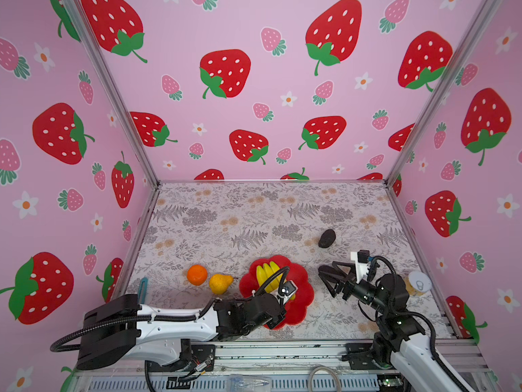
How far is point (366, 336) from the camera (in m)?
0.798
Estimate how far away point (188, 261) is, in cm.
97.3
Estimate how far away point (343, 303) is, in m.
0.864
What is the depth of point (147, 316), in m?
0.453
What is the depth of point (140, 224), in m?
1.139
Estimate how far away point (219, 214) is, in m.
1.119
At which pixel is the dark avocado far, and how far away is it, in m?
(327, 238), 0.995 m
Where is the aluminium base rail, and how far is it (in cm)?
(215, 366), 74.3 cm
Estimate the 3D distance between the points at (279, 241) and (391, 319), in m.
0.492
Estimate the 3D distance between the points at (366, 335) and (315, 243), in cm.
36.0
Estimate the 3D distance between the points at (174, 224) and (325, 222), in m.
0.669
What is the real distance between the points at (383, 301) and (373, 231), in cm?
46.3
